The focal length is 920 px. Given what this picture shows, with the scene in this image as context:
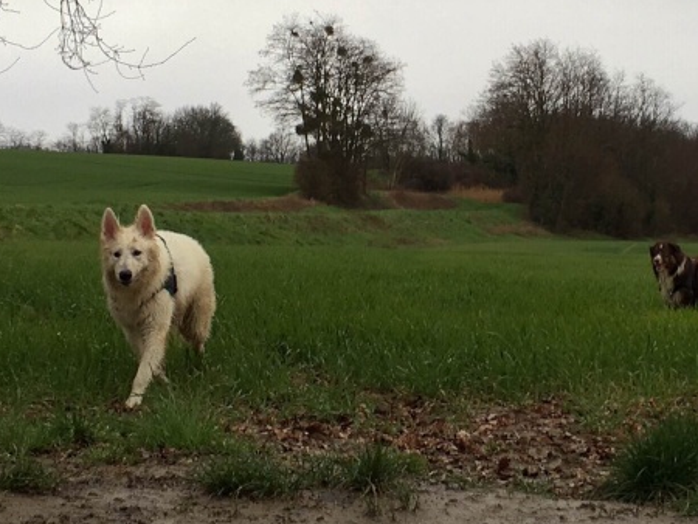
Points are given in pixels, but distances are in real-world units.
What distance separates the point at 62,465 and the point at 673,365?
18.4ft

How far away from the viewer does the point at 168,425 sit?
20.2 feet

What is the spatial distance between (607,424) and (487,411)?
982 mm

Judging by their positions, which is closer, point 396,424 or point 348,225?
point 396,424

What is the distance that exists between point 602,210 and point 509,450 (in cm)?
6340

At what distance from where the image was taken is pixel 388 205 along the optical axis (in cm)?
6626

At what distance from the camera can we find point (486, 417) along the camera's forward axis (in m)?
7.21

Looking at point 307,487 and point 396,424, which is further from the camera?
point 396,424

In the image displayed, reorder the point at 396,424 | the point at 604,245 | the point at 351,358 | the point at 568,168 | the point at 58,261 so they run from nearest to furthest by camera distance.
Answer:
the point at 396,424, the point at 351,358, the point at 58,261, the point at 604,245, the point at 568,168

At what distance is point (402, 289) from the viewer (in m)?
14.7

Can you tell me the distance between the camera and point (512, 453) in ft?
20.2

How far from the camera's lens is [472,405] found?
7.58m

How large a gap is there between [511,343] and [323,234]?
40059mm

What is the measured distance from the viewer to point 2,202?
4347 cm

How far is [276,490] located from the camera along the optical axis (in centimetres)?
494

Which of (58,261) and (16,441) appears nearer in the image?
(16,441)

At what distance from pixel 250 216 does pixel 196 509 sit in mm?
42982

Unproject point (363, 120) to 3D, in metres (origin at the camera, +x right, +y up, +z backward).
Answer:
(1.02, 9.84, -63.75)

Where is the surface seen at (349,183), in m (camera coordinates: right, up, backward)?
(0.06, 5.25, -61.82)

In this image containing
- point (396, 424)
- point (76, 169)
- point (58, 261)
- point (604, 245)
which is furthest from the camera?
point (76, 169)

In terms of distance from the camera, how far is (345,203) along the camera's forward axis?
61362 mm

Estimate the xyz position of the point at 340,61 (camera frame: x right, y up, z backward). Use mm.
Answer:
(-587, 13807, -63069)

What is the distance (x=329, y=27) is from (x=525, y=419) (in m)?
59.1
